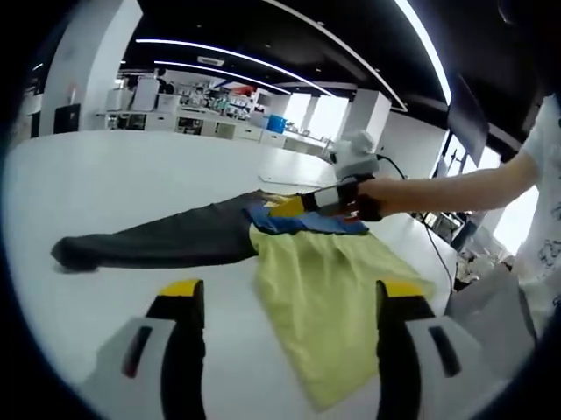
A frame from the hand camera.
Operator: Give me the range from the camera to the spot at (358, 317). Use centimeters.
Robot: Roughly 20.1 centimeters
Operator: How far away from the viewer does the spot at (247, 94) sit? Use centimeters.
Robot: Roughly 538.8 centimeters
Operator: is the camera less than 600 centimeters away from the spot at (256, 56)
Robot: Yes
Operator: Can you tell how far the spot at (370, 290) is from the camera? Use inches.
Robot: Roughly 10.0 inches
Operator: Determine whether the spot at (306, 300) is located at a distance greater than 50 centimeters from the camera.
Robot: No
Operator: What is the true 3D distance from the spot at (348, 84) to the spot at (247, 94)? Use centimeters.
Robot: Roughly 331.5 centimeters
